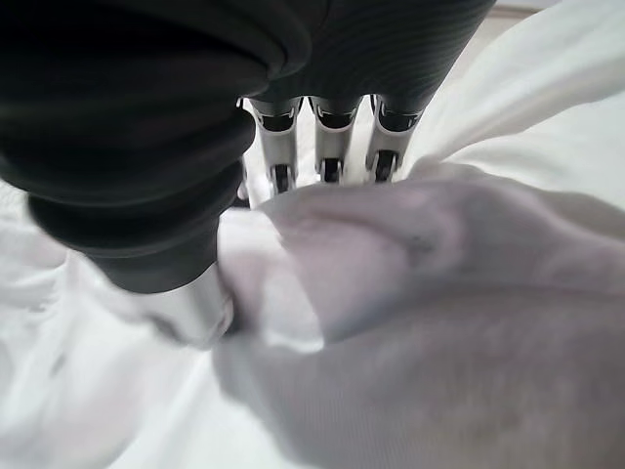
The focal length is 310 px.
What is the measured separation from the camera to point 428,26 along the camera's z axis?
0.069m

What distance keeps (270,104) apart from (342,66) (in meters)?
0.030

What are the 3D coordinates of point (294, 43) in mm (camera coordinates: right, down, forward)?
(-1, -40, 61)

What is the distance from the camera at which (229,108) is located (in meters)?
0.061

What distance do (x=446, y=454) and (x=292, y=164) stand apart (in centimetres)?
11.6

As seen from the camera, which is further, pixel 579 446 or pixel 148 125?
pixel 579 446

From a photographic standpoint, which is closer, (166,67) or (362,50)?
(166,67)

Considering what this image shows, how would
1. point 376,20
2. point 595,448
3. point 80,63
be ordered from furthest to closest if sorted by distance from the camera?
point 595,448
point 376,20
point 80,63

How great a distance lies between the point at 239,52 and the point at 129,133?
0.95 inches

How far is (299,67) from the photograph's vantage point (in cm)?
6.9

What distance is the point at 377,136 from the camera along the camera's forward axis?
11.6 cm

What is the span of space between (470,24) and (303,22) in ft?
0.134

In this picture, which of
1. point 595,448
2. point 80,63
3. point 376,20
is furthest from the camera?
point 595,448

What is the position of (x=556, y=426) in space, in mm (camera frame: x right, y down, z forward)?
(87, 60, 102)

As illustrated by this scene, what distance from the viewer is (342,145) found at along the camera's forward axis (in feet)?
0.399

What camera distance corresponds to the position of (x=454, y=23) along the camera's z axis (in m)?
0.069

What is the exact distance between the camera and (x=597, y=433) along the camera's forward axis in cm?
9.8

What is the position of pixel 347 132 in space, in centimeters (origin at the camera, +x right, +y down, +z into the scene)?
(1.9, -4.4, 11.9)

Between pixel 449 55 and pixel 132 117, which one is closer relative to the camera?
pixel 132 117

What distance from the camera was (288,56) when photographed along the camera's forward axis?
0.063 m

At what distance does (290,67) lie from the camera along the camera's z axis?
67 millimetres
